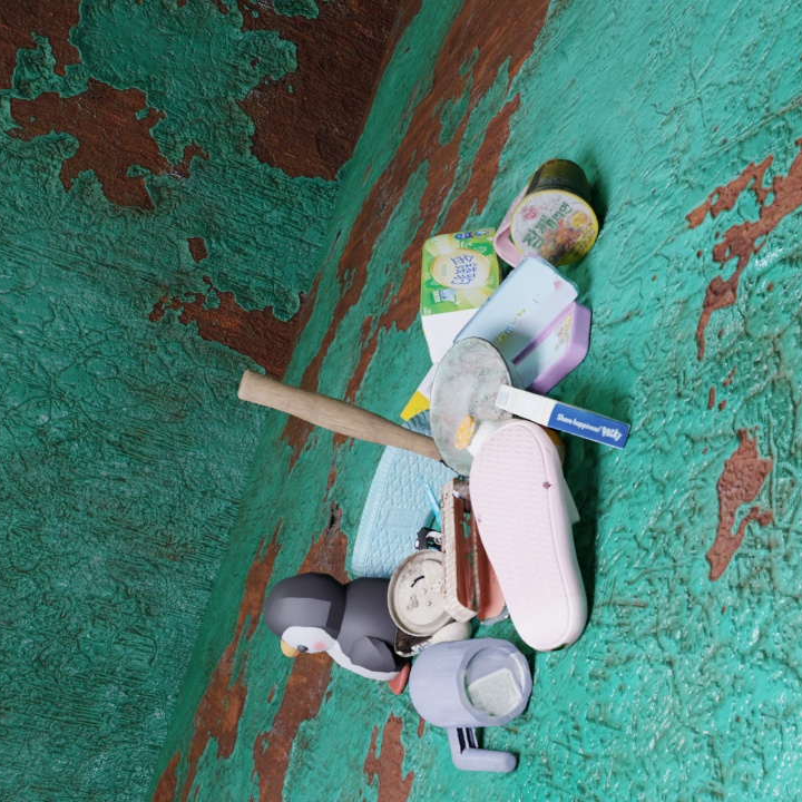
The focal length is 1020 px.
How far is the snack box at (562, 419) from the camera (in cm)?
98.2
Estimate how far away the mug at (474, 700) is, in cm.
96.2
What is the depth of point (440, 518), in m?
1.153
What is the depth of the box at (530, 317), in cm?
116.8
